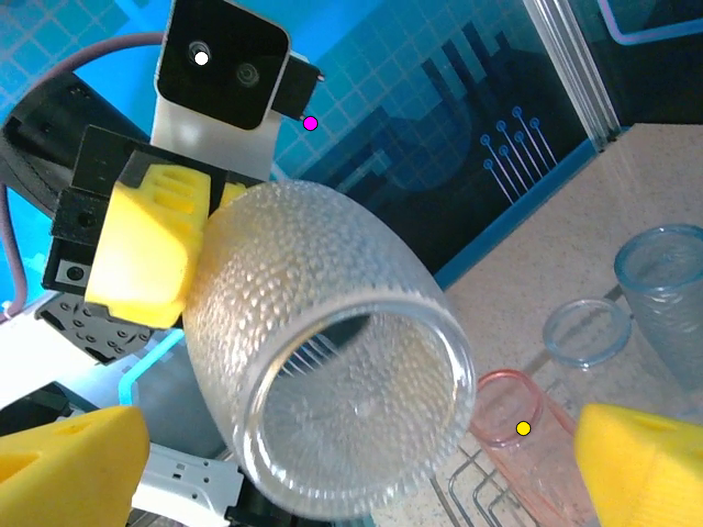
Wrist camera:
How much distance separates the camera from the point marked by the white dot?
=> 6.2 inches
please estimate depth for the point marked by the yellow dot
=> 11.5 inches
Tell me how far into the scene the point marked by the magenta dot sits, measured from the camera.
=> 26.0 inches
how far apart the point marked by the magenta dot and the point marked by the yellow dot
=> 20.9 inches
